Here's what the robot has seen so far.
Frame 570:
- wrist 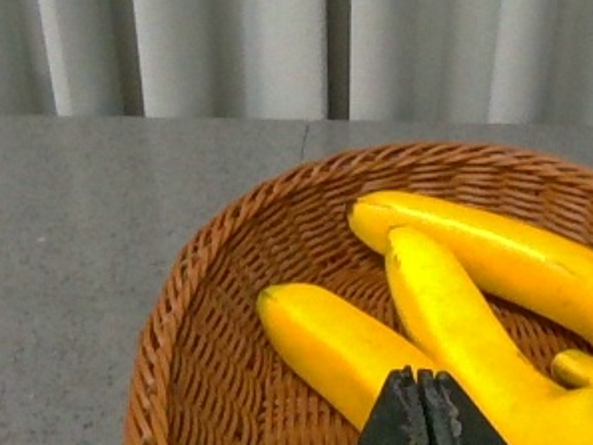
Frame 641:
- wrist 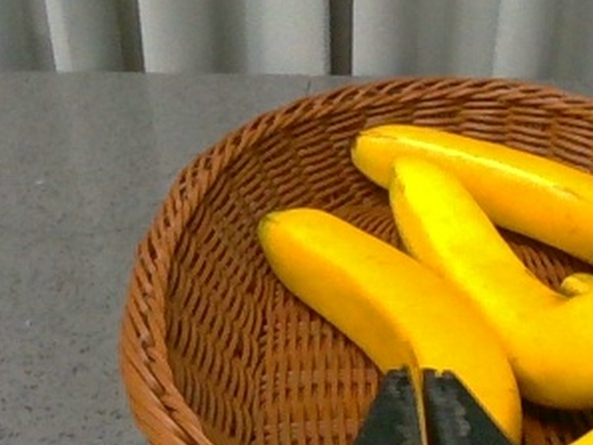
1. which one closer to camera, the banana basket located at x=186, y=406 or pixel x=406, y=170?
the banana basket located at x=186, y=406
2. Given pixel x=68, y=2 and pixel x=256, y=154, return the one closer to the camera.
pixel x=256, y=154
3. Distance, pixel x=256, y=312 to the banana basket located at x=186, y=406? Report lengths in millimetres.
125 mm
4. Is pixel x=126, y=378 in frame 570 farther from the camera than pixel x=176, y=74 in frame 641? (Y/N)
N
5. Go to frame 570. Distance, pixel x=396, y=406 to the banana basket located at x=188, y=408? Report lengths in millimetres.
232 mm
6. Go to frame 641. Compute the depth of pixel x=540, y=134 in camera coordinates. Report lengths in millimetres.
426 mm
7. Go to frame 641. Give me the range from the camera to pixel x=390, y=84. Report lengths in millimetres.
437 mm
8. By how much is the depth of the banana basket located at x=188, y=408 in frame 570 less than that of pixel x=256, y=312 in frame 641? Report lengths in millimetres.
47 mm
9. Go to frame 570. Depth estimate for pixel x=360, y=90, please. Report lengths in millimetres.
648 mm
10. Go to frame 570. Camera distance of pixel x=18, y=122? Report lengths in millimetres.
662 mm
